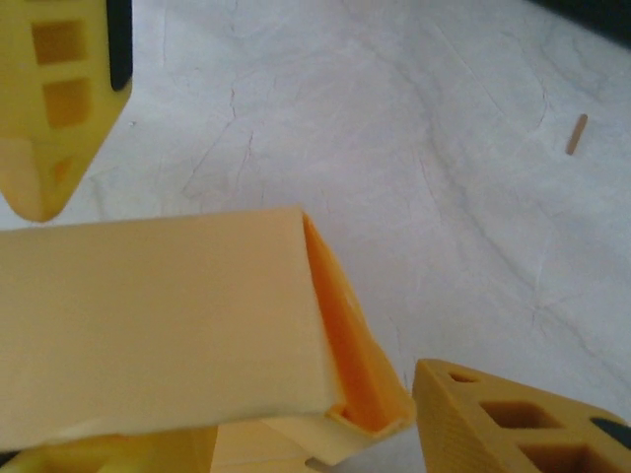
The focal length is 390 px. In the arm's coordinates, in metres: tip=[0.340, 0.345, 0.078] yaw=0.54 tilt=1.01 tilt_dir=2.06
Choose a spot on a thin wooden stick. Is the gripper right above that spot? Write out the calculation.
Thin wooden stick: at (582, 123)
Going straight down, the gripper lands at: (317, 383)
Gap right in the picture ≈ 0.170 m
Gap up in the picture ≈ 0.165 m
Picture right, in the arm's axes = (cos(yaw), sin(yaw)) = (cos(0.54), sin(0.54)) = (0.858, 0.514)
Picture up, in the arm's axes = (-sin(yaw), cos(yaw)) = (-0.514, 0.858)
Move = gap right · picture right + gap up · picture up = 0.170 · (0.858, 0.514) + 0.165 · (-0.514, 0.858) = (0.061, 0.229) m
Goal = tip + move = (0.340, 0.345) + (0.061, 0.229) = (0.401, 0.574) m
Length of the move = √(0.061² + 0.229²) = 0.237 m
Lined up (within 0.02 m)? 0.237 ≥ 0.02, so no
